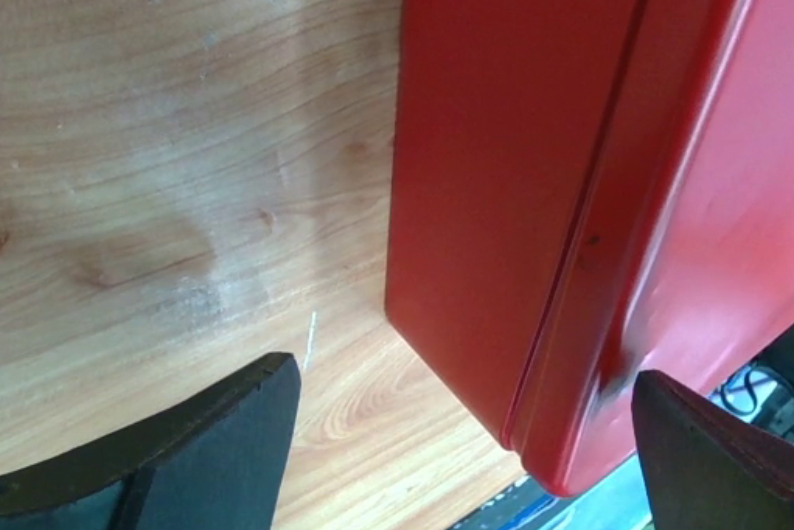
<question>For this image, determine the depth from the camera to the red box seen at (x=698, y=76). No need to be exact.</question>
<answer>89 millimetres</answer>
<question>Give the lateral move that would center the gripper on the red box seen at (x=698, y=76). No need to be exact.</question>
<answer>right by 32 millimetres</answer>
